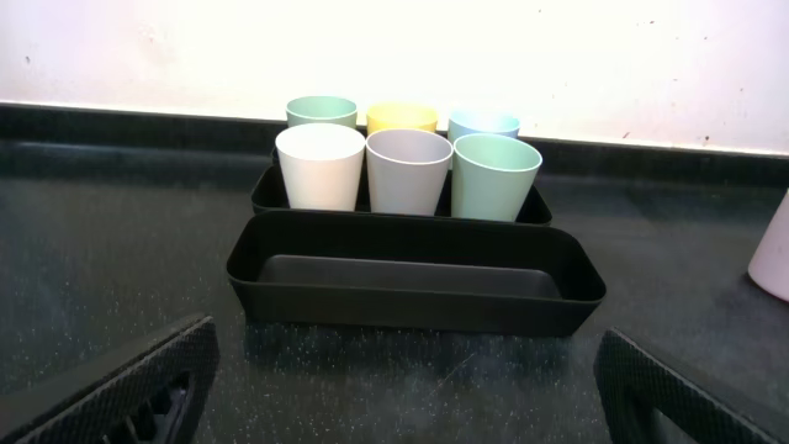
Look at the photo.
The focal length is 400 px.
(1) Measure the empty black tray at (407, 278) for me, longest side. Tell me briefly.
Solution: It's 26.2 cm long.
(2) Guess how far the empty black tray at (407, 278) is from the lens. Tell me briefly.
Solution: It's 33.2 cm away.
